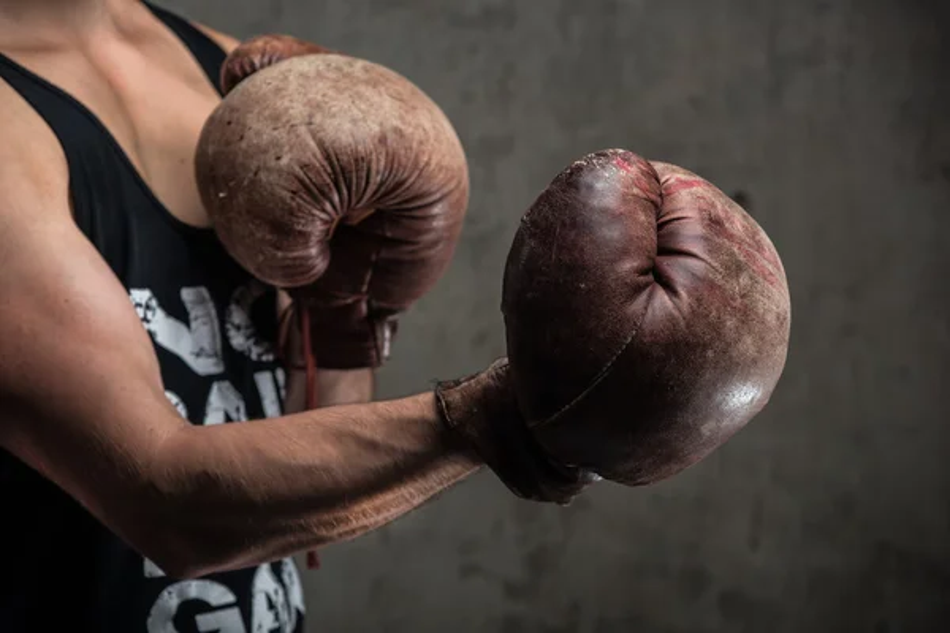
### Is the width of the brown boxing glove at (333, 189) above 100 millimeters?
Yes

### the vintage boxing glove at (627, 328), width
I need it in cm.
Probably around 15.8 centimeters.

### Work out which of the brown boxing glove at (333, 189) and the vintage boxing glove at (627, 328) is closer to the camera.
It's the vintage boxing glove.

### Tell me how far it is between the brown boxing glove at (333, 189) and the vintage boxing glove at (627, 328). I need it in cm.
Best guess: 31.4 centimeters.

